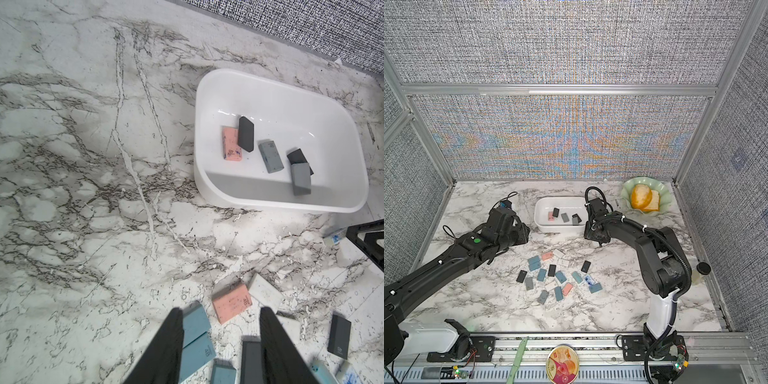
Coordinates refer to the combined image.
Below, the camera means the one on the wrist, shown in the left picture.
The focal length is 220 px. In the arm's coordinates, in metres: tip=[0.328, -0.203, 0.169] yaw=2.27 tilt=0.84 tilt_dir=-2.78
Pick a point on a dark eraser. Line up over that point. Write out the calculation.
Dark eraser: pixel (251, 361)
Spot straight below the gripper: (168, 288)
Error right in the picture ≈ 0.093 m
Error up in the picture ≈ -0.071 m
Picture right, in the arm's axes = (cos(yaw), sin(yaw)) = (cos(2.27), sin(2.27)) = (-0.644, 0.765)
Picture up, in the arm's axes = (-sin(yaw), cos(yaw)) = (-0.765, -0.644)
Move = error right * picture right + error up * picture up = 0.093 * (-0.644, 0.765) + (-0.071) * (-0.765, -0.644) = (-0.006, 0.117) m
Goal = tip + move = (0.328, -0.203) + (-0.006, 0.117) = (0.322, -0.086) m
Length of the move = sqrt((-0.006)^2 + 0.117^2) = 0.117 m
Lined up before moving (within 0.02 m)? 0.117 >= 0.02, so no
